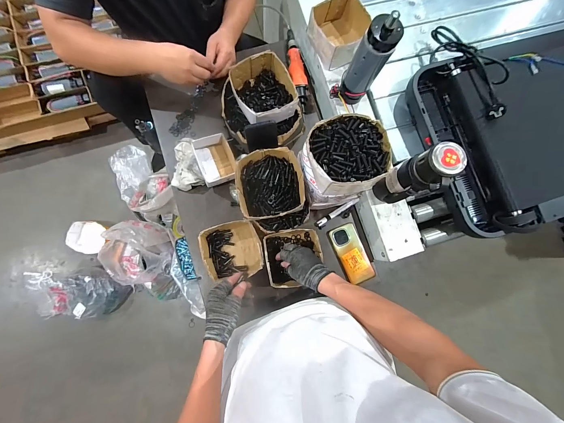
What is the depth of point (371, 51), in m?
0.549
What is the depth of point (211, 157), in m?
0.630
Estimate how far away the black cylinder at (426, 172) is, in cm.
54.4
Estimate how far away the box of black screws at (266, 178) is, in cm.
58.2
